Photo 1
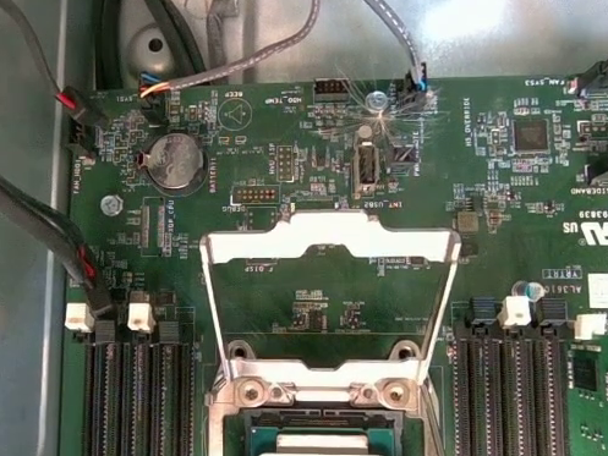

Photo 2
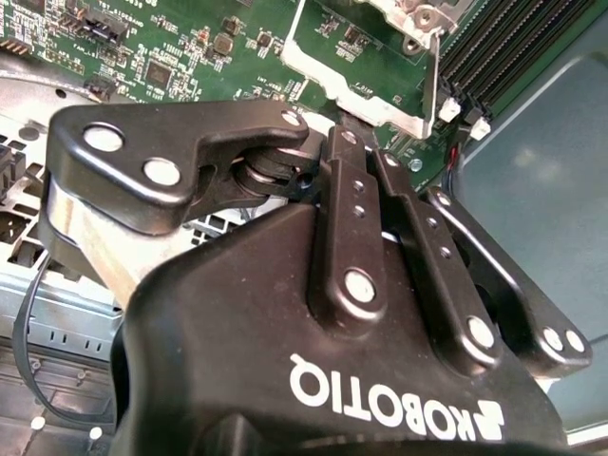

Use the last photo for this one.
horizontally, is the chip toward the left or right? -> Left.
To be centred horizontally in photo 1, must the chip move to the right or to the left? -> Left.
